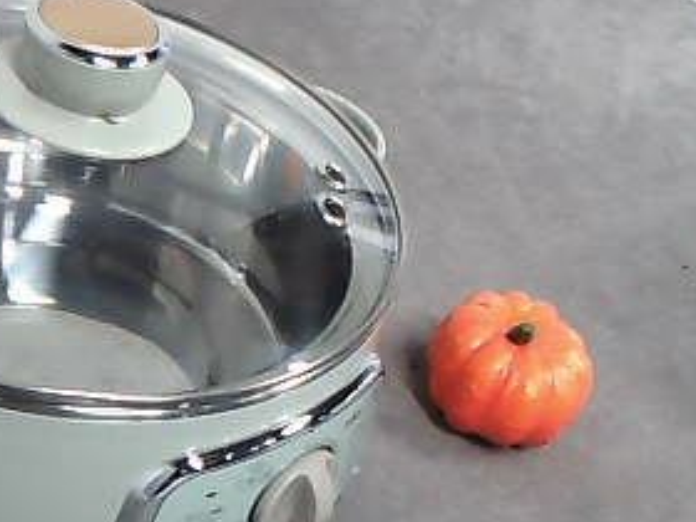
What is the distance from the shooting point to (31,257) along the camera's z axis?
51.7 cm

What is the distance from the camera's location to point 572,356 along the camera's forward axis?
559 mm

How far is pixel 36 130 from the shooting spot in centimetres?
37.4

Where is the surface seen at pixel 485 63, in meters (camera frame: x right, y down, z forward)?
(0.106, -0.150, 0.885)

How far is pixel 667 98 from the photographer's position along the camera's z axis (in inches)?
36.52

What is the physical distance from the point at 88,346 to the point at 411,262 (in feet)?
0.712

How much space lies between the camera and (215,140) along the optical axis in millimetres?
493

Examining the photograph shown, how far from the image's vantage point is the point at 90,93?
1.230 ft

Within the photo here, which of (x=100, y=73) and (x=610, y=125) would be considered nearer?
(x=100, y=73)

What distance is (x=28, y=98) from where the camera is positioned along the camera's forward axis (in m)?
0.382

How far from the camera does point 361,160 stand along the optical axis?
485mm

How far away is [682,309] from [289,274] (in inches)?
12.76

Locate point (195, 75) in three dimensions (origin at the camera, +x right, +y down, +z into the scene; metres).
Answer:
(-0.065, -0.078, 0.492)

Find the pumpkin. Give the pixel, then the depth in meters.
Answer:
[510,369], 0.544 meters

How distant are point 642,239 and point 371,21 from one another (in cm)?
27.7

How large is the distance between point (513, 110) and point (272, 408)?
1.709 feet

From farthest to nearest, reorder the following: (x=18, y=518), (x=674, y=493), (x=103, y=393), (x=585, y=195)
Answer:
(x=585, y=195) > (x=674, y=493) > (x=18, y=518) > (x=103, y=393)

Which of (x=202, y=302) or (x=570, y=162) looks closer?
(x=202, y=302)
